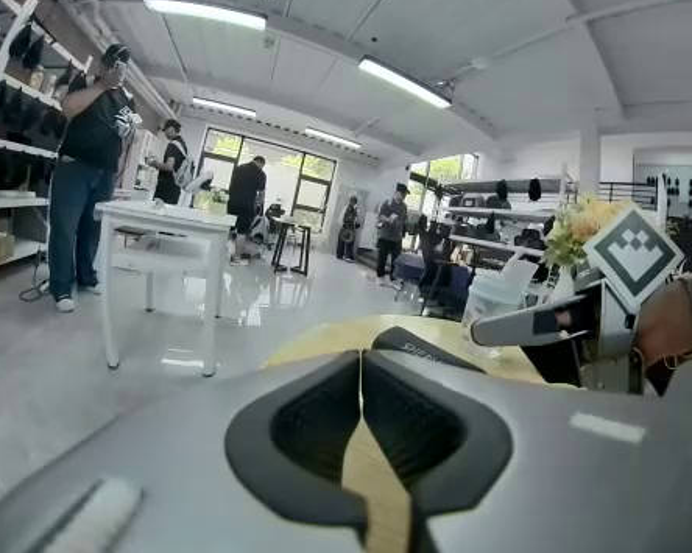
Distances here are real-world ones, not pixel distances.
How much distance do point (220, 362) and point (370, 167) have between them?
5183 mm

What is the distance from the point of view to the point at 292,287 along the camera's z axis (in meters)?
2.989

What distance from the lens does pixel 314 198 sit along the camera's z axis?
529.3cm

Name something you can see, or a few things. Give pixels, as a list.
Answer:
- case [418, 343]

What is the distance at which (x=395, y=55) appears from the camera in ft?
6.383

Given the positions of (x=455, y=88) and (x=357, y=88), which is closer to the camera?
(x=455, y=88)

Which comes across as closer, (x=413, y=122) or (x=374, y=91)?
(x=374, y=91)

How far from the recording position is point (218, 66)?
2.553m

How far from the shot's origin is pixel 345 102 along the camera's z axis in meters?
3.314

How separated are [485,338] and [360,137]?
17.563 feet

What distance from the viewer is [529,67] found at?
4.750 feet

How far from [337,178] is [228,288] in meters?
3.851

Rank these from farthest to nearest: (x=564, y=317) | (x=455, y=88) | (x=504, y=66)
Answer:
(x=455, y=88) → (x=504, y=66) → (x=564, y=317)

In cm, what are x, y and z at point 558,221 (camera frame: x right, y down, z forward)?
(32.7, -7.3, 27.4)

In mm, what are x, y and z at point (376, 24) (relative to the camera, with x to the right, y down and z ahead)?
(258, -2481, 1518)

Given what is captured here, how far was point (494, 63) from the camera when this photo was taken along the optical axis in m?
1.596

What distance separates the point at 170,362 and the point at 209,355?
0.320 metres

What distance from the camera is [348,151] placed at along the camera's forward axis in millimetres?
5079
